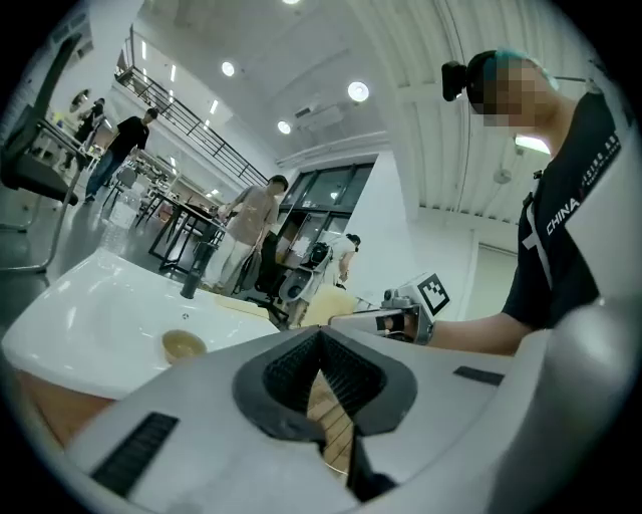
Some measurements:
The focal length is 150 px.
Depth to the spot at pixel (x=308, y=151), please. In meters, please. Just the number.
4.93
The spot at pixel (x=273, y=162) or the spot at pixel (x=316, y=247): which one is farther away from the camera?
spot at pixel (x=273, y=162)
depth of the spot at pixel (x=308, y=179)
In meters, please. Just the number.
5.47
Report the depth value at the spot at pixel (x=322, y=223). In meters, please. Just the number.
4.06
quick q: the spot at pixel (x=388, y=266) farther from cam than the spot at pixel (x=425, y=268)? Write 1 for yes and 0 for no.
1
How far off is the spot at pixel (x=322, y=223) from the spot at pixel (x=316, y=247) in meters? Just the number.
2.27
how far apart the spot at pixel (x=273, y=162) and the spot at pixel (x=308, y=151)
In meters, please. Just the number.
2.01
